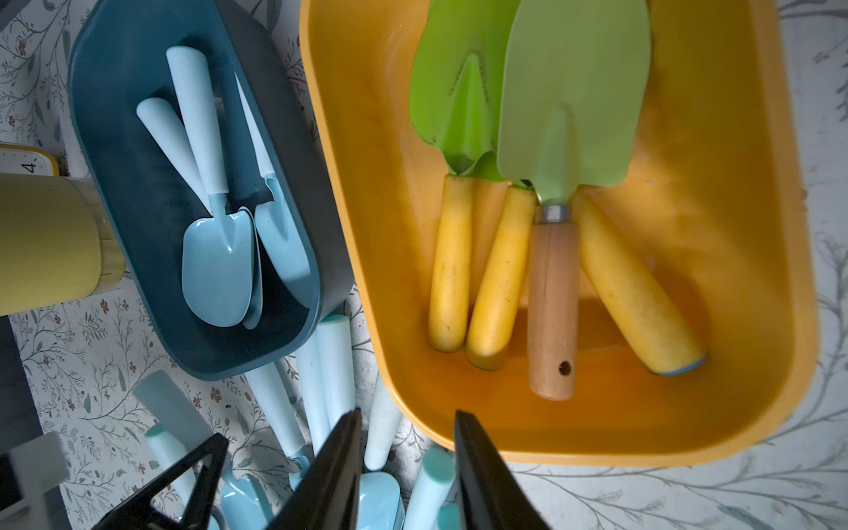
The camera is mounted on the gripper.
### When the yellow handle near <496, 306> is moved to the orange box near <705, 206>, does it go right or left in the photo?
Right

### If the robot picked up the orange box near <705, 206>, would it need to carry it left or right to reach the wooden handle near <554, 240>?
Left

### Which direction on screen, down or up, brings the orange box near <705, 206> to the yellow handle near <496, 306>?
Down

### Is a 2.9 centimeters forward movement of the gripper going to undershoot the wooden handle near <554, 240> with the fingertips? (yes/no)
Yes

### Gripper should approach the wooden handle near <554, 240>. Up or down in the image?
Up

